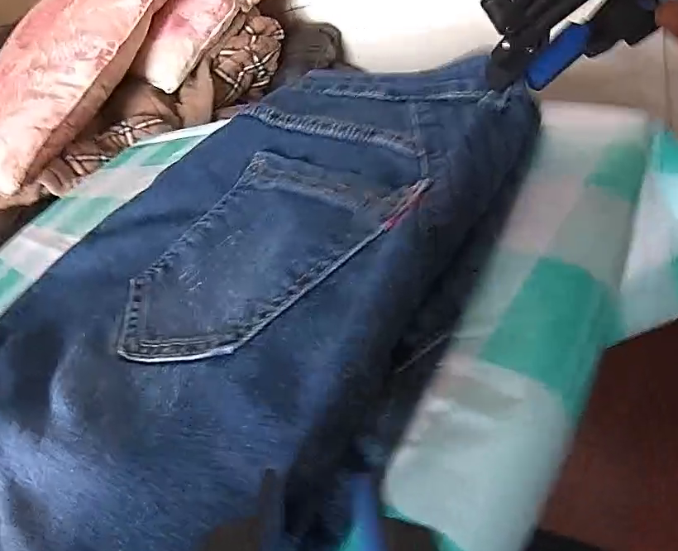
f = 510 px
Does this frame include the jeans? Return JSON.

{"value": true}

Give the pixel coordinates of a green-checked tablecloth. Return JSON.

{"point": [523, 347]}

